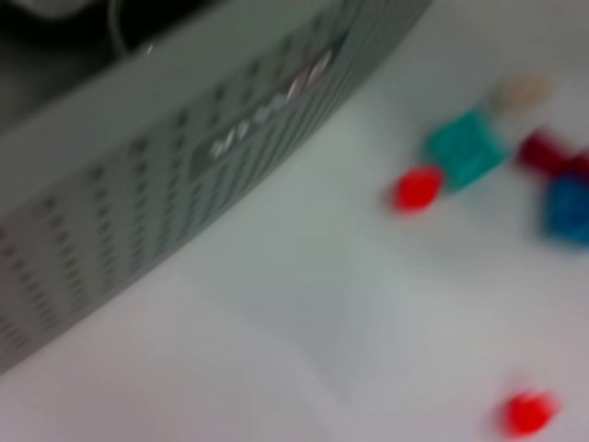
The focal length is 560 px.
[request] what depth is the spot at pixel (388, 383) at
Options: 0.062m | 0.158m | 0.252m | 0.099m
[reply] 0.252m
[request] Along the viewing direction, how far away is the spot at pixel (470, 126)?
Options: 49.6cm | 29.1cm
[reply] 29.1cm
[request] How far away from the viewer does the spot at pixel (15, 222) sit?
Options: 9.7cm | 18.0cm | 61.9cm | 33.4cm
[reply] 9.7cm
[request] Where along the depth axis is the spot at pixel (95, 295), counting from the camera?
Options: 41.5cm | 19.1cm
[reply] 19.1cm
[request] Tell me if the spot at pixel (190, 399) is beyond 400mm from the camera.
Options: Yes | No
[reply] No
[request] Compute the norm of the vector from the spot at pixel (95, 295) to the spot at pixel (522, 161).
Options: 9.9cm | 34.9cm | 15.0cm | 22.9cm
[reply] 22.9cm
